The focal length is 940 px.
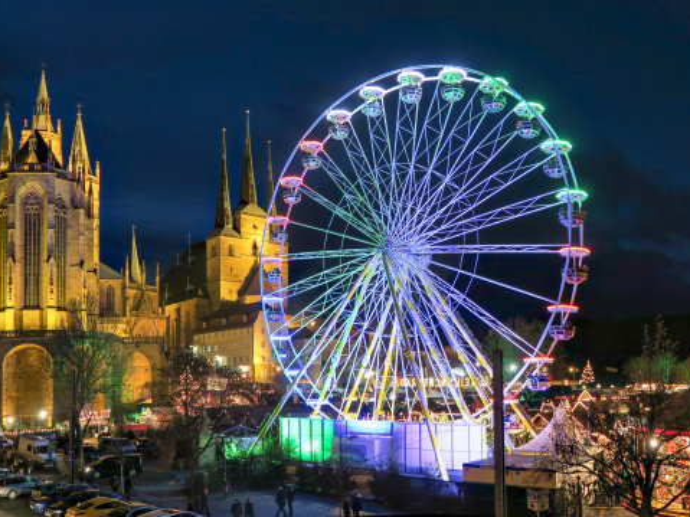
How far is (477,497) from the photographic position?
3031 cm

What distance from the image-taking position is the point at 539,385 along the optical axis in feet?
120

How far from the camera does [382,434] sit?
38.3 m

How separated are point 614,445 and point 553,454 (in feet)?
14.8

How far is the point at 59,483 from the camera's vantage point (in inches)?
1411

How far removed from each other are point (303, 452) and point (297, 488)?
480 centimetres

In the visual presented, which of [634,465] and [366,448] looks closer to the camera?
[634,465]

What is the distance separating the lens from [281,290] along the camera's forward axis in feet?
130

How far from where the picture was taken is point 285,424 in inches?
1717

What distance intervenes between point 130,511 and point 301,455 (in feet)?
52.9

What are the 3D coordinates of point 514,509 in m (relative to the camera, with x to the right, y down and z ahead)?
(5.23, 7.71, 28.59)

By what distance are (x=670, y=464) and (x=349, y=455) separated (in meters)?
18.8

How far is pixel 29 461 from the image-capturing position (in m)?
50.1

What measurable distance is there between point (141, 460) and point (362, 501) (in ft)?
66.6

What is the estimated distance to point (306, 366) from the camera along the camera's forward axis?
1563 inches

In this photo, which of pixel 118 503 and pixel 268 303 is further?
pixel 268 303

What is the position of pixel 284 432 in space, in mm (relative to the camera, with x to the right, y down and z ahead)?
(-2793, 8071, 43501)

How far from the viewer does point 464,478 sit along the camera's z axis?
105 ft

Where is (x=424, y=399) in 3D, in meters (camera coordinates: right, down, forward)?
(3.00, 5.34, 35.34)

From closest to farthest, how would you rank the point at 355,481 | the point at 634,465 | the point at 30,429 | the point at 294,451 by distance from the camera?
1. the point at 634,465
2. the point at 355,481
3. the point at 294,451
4. the point at 30,429

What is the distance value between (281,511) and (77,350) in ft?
147

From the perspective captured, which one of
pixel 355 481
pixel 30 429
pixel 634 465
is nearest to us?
pixel 634 465

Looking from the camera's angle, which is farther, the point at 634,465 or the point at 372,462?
the point at 372,462
